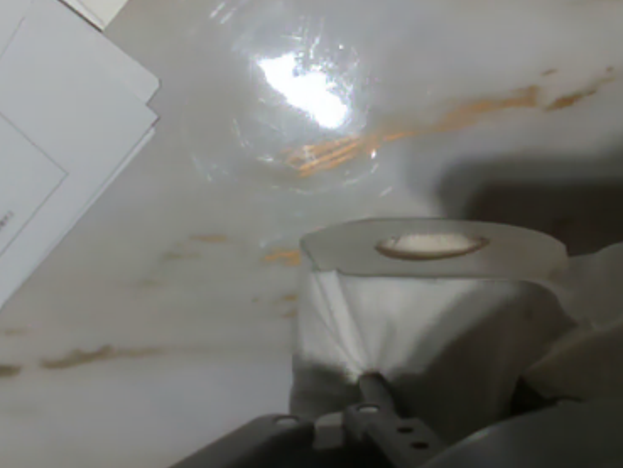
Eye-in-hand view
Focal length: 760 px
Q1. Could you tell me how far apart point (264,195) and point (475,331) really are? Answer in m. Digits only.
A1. 0.144

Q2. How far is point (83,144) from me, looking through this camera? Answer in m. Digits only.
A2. 0.309

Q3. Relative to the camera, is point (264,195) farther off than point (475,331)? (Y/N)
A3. Y

